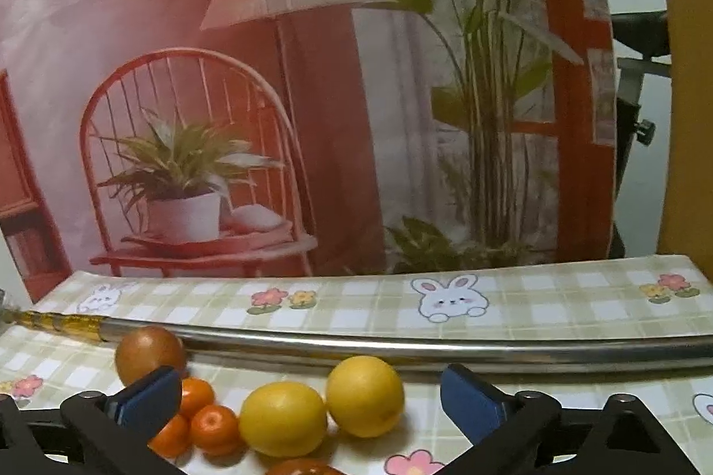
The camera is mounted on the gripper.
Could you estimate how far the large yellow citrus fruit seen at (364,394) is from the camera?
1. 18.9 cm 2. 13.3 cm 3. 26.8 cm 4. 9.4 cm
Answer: 3
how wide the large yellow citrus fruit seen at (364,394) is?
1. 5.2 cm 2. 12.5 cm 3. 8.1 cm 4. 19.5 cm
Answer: 1
